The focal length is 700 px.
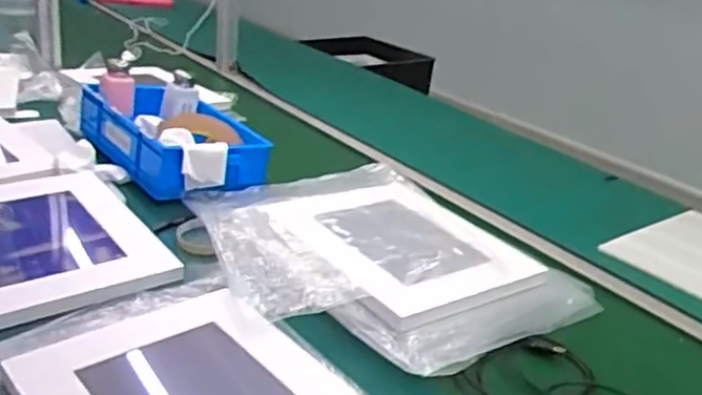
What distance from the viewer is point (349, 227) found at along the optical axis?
0.979m

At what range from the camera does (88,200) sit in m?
1.067

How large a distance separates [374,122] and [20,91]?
108.5 cm

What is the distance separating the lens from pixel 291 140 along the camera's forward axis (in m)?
1.791

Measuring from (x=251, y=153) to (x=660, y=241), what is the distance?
69.1cm

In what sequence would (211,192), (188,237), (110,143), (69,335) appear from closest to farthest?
(69,335)
(188,237)
(211,192)
(110,143)

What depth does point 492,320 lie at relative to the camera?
2.712ft

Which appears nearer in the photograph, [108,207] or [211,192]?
[108,207]

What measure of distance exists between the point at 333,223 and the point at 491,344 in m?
0.289

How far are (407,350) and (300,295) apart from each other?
0.142 metres

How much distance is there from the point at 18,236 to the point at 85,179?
212mm

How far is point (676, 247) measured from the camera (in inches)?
44.25

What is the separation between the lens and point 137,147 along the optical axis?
1.184 m

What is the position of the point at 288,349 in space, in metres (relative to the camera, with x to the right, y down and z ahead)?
(-0.067, 0.163, 0.751)

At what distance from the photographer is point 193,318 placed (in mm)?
792

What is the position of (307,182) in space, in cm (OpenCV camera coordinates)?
(-7.5, -2.6, 119.8)

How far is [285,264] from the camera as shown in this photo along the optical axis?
86.5 cm

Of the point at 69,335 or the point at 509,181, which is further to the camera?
the point at 509,181

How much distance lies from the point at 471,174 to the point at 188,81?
0.925 metres

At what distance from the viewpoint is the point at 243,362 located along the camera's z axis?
715 mm

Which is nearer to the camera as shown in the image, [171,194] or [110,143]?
[171,194]

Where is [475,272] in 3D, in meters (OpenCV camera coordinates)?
(0.157, 0.095, 0.883)

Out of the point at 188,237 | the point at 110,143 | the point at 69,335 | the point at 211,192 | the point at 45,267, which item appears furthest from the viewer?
the point at 110,143
